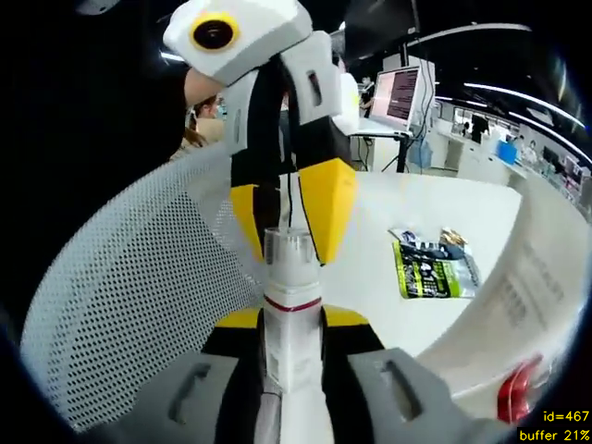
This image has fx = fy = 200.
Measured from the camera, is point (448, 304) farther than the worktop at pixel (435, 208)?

no

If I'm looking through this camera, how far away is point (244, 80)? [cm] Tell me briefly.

10.5 centimeters from the camera.

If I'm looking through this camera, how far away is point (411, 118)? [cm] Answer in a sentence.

Its depth is about 45.2 centimeters.

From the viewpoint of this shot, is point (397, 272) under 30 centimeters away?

yes

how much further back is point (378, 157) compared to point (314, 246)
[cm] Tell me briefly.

Just about 174.1 centimeters.

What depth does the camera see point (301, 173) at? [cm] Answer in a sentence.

Its depth is about 8.5 centimeters.

